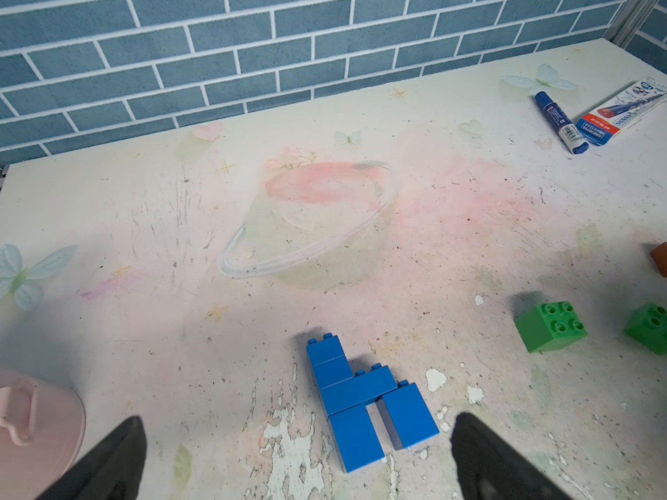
1. If the image is cropped to the columns between its left edge and the green square brick at pixel x=551, y=329's center, is the long blue lego brick at pixel x=359, y=446's center inside the crop?
yes
2. Someone facing the camera is told to glance toward the green square brick at pixel x=551, y=329. With 12 o'clock straight ahead, should they glance nearer 3 o'clock or 9 o'clock?
9 o'clock
3. If each object's y is its pixel distance from the top edge of the image, which is farther from zero, the long blue lego brick at pixel x=359, y=446 or the green square brick at pixel x=551, y=329?
the long blue lego brick
4. With pixel rows counted downward from the top edge, which has the larger row number, the long blue lego brick at pixel x=359, y=446 or the green square brick at pixel x=551, y=329?
the long blue lego brick
5. If I widen the canvas only on the side where the long blue lego brick at pixel x=359, y=446 lies relative to the gripper, do I extend the right or left edge?
right
